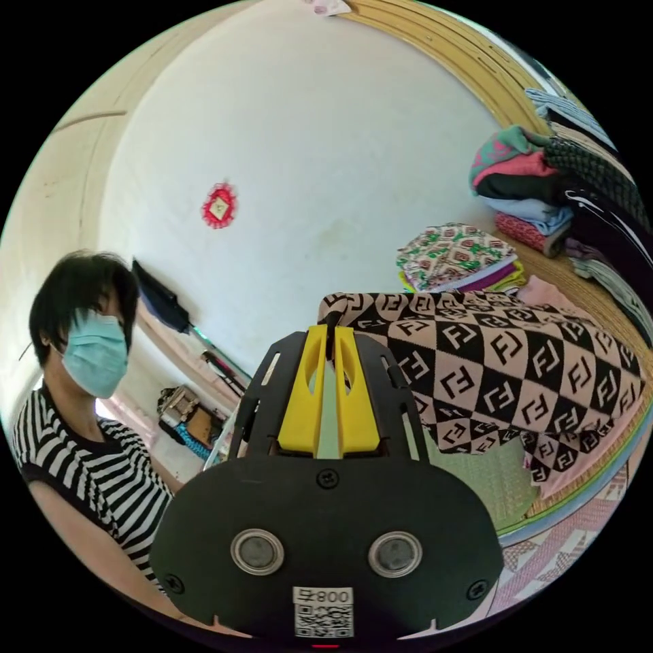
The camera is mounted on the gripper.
Prompt: How far away from the viewer does the spot at [386, 166] sit?
Response: 763 mm

Prompt: Report the depth value at the spot at [198, 332].
Response: 1785 mm

Prompt: Let me know whether the spot at [430, 484] is farther from the camera than 30 mm. Write 1 for yes and 0 for no.
Response: 1

Prompt: For the spot at [328, 243] and the spot at [187, 450], which is farther from the camera?
Response: the spot at [187, 450]

Prompt: Find the distance between the spot at [386, 166] and the spot at [311, 270].
Response: 744 mm

Prompt: depth of the spot at [360, 214]
Response: 935 mm

